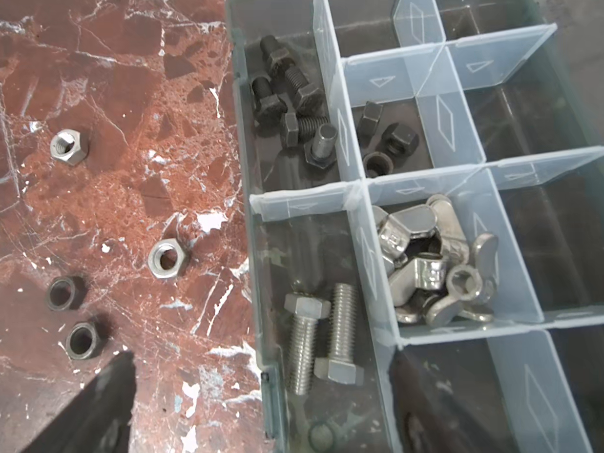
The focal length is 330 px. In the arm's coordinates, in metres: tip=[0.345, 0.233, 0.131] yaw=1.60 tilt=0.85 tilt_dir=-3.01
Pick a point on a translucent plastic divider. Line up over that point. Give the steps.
Translucent plastic divider: at (490, 56)
Where the gripper would land: (275, 344)
Error right in the picture ~ 0.144 m
Error up in the picture ~ 0.157 m
Picture right, in the arm's axes = (cos(yaw), sin(yaw)) = (cos(1.60), sin(1.60)) = (-0.029, 1.000)
Picture up, in the arm's axes = (-sin(yaw), cos(yaw)) = (-1.000, -0.029)
Move = error right * picture right + error up * picture up = 0.144 * (-0.029, 1.000) + 0.157 * (-1.000, -0.029) = (-0.161, 0.139) m
Goal = tip + move = (0.345, 0.233) + (-0.161, 0.139) = (0.184, 0.372) m
Length of the move = sqrt((-0.161)**2 + 0.139**2) = 0.213 m
Lined up to begin with (within 0.02 m)? 0.213 >= 0.02, so no
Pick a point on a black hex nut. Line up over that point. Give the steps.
Black hex nut: at (399, 137)
Where the gripper would land: (275, 344)
Error right in the picture ~ 0.085 m
Error up in the picture ~ 0.116 m
Picture right, in the arm's axes = (cos(yaw), sin(yaw)) = (cos(1.60), sin(1.60)) = (-0.029, 1.000)
Picture up, in the arm's axes = (-sin(yaw), cos(yaw)) = (-1.000, -0.029)
Move = error right * picture right + error up * picture up = 0.085 * (-0.029, 1.000) + 0.116 * (-1.000, -0.029) = (-0.118, 0.082) m
Goal = tip + move = (0.345, 0.233) + (-0.118, 0.082) = (0.227, 0.315) m
Length of the move = sqrt((-0.118)**2 + 0.082**2) = 0.144 m
Lined up to begin with (within 0.02 m)? 0.144 >= 0.02, so no
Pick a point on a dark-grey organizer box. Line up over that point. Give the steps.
Dark-grey organizer box: at (458, 9)
Where the gripper would land: (275, 344)
Error right in the picture ~ 0.153 m
Error up in the picture ~ 0.227 m
Picture right, in the arm's axes = (cos(yaw), sin(yaw)) = (cos(1.60), sin(1.60)) = (-0.029, 1.000)
Picture up, in the arm's axes = (-sin(yaw), cos(yaw)) = (-1.000, -0.029)
Move = error right * picture right + error up * picture up = 0.153 * (-0.029, 1.000) + 0.227 * (-1.000, -0.029) = (-0.231, 0.146) m
Goal = tip + move = (0.345, 0.233) + (-0.231, 0.146) = (0.114, 0.379) m
Length of the move = sqrt((-0.231)**2 + 0.146**2) = 0.273 m
Lined up to begin with (within 0.02 m)? 0.273 >= 0.02, so no
